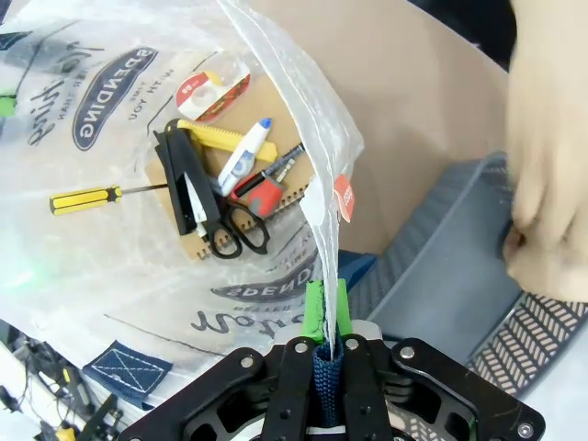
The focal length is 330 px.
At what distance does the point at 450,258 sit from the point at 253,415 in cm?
34.5

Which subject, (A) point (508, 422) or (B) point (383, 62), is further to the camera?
(B) point (383, 62)

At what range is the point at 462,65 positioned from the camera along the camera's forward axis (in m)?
0.343

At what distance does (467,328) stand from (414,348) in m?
0.357

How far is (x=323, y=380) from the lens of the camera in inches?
3.62

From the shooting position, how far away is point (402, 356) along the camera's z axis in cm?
9.5

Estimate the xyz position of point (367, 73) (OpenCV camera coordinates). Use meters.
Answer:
(0.081, -0.180, 0.361)

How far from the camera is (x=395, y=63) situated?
355 millimetres

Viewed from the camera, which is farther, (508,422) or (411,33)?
(411,33)

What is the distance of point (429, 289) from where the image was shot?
385 mm

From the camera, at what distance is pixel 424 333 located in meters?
0.392

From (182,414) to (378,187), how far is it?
34.4 cm

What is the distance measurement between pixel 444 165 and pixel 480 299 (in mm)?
177

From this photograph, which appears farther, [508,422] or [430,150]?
[430,150]

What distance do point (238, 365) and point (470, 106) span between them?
39.1 centimetres

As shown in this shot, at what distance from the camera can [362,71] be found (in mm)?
361

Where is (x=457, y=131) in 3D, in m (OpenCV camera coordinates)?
(0.191, -0.114, 0.359)

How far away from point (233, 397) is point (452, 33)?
0.436 metres

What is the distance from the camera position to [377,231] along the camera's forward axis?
388 millimetres

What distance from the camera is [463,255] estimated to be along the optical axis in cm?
37.4

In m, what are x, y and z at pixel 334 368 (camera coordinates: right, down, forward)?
(0.011, 0.042, 0.092)
